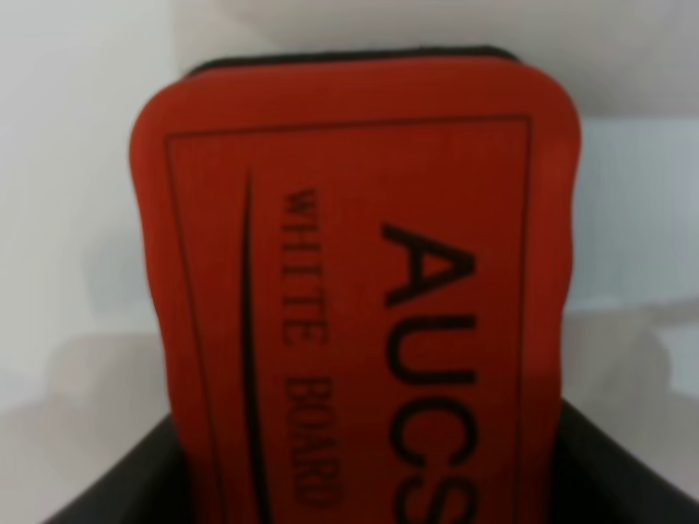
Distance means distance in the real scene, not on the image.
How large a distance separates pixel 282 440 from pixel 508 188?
4.8cm

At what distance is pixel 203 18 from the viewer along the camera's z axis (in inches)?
3.96

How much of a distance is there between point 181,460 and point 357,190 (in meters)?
0.048

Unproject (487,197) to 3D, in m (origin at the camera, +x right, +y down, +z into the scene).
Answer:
(0.018, -0.009, 0.087)

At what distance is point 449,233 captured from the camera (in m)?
0.088

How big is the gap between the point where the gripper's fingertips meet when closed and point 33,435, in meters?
0.066

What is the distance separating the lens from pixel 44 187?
0.112 m

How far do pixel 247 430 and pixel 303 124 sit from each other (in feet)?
0.146

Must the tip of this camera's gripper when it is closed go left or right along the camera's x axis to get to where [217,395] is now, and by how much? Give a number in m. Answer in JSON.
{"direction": "left", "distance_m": 0.022}

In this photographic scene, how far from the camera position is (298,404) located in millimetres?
95

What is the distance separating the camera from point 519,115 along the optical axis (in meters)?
0.084

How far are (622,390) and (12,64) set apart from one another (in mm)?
117

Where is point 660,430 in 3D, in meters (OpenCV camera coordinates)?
(0.058, 0.031, 0.126)

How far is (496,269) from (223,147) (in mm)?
39

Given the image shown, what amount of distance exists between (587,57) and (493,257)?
3.4 centimetres

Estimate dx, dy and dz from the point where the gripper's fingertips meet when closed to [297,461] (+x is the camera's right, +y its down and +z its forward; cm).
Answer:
(-1.0, -0.1, -2.2)

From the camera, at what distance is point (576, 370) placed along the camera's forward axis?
12.0cm

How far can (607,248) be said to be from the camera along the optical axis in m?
0.110

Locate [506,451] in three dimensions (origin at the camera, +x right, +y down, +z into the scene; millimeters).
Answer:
(23, 28, 98)

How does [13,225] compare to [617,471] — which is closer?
[617,471]

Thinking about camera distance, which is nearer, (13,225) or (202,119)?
(202,119)

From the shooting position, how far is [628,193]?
106mm

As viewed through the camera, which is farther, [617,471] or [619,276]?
[619,276]

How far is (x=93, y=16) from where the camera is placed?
0.334ft
